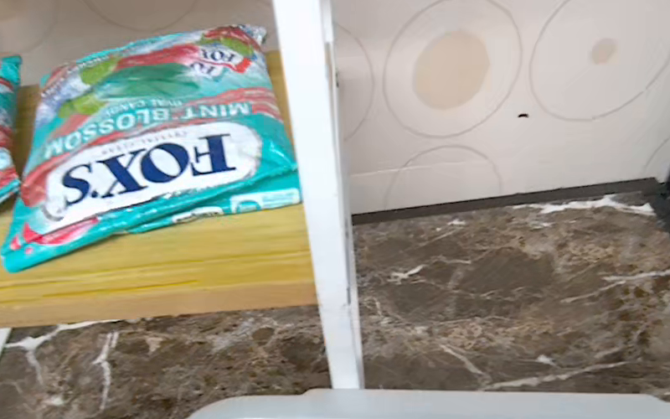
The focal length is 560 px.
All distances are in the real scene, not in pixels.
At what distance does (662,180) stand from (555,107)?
12.9 centimetres

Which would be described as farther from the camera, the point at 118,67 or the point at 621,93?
the point at 621,93

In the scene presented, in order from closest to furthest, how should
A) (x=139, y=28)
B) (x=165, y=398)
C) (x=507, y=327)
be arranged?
(x=165, y=398), (x=507, y=327), (x=139, y=28)

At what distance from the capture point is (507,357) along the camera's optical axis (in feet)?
1.24

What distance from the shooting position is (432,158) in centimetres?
51.6

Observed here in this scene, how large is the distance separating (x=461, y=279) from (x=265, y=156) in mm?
241

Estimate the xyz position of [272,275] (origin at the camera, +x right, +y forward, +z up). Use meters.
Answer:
(-0.025, 0.213, -0.025)

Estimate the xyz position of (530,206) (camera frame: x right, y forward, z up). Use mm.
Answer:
(158, 494, -3)

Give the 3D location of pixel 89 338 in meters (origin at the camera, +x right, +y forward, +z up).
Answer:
(-0.194, 0.414, -0.095)

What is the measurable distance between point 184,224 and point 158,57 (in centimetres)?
9.9

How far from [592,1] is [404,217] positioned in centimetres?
19.5

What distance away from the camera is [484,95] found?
1.612 feet

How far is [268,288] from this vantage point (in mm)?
211

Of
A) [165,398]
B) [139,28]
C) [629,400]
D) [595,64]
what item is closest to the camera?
[629,400]

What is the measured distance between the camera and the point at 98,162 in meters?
0.24

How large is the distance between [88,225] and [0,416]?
236mm

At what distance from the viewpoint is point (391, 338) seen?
0.40 meters

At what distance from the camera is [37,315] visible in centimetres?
21.3

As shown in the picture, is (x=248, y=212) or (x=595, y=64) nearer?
(x=248, y=212)

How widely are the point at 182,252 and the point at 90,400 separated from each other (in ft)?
0.70

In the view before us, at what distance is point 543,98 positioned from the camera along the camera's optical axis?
0.50 metres

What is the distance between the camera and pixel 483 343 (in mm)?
387
